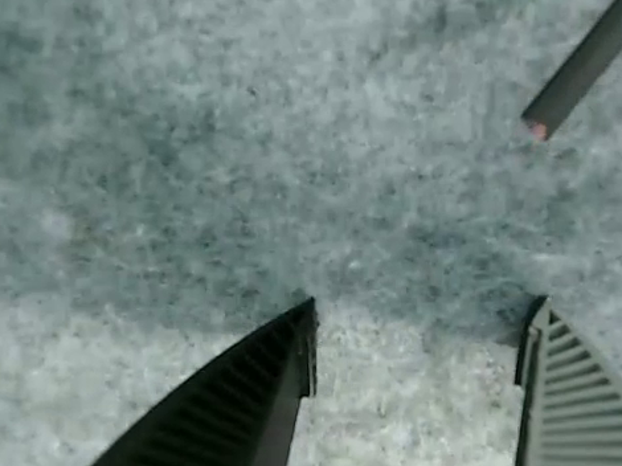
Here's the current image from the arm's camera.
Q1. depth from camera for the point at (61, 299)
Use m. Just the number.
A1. 0.118

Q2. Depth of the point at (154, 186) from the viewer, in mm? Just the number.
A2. 106

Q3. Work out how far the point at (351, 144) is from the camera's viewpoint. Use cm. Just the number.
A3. 10.1

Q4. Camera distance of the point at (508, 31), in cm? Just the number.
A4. 9.1

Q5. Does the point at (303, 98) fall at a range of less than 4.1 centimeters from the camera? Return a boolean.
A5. False

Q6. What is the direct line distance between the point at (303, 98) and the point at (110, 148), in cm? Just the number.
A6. 3.4

